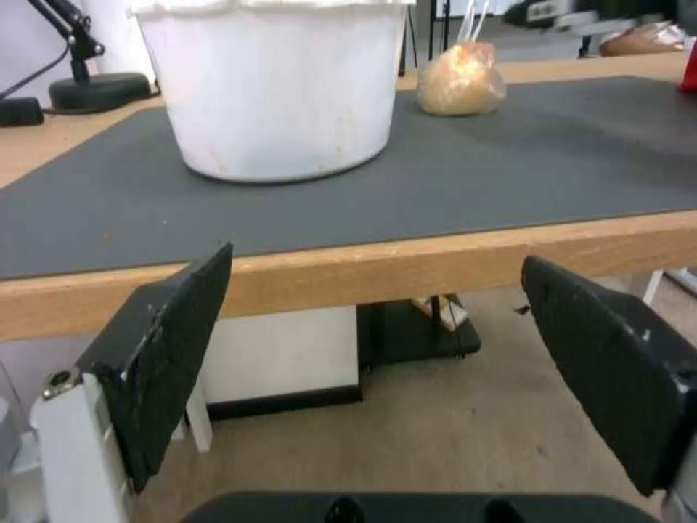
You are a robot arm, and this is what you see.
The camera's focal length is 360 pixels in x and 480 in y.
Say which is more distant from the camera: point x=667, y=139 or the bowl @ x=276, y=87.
Point x=667, y=139 is the farther one.
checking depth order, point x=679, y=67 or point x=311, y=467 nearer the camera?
Going with point x=679, y=67.
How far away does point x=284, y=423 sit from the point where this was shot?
About 43.8 inches.
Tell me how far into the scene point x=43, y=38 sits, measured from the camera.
The camera is 26.8 inches from point x=43, y=38.
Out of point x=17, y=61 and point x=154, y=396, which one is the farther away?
Point x=17, y=61, I'd say.
